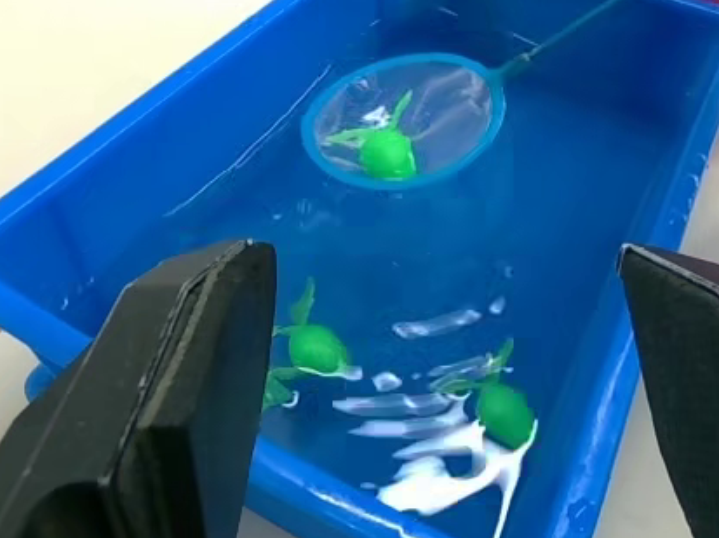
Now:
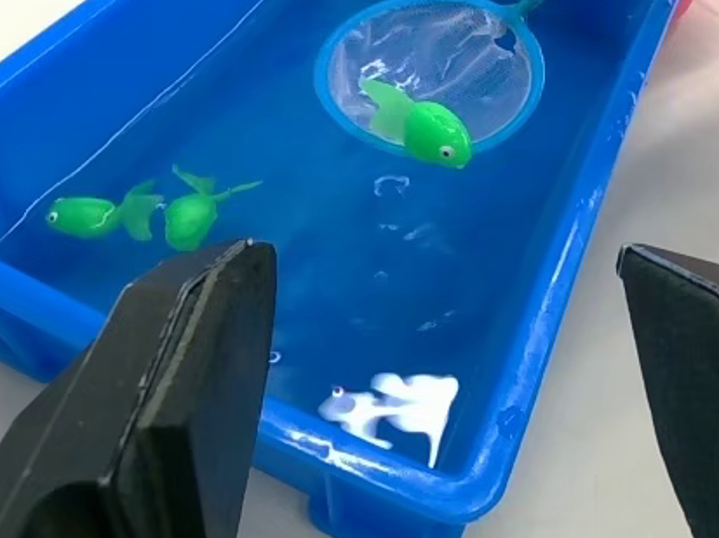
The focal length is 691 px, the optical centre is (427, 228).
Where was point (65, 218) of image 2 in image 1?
hidden
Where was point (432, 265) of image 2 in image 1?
[488, 340]
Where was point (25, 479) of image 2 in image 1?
on the gripper
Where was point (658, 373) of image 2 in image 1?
on the gripper
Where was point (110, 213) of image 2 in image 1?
hidden
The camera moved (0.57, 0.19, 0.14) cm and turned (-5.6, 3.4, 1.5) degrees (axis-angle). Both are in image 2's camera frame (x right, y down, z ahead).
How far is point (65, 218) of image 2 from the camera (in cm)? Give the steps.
In image 1: hidden, so can't triangulate
Estimated depth ≈ 21.9 cm
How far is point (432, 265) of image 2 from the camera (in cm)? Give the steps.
In image 1: (488, 340)
Lens distortion: small
Without the rotation = (488, 340) rotated by (5.6, -3.4, -1.5) degrees = (448, 270)
Shift in x = 448 − 432 = 16 px
Pixels from centre = 448 − 427 = 21 px
Depth = (focal length × move right − pixels from centre × move ahead) ÷ shift = (691 × 0.57 − 21 × 0.14) ÷ 16 = (393.87 − 2.94) ÷ 16 = 390.93 ÷ 16 = 24.4 cm
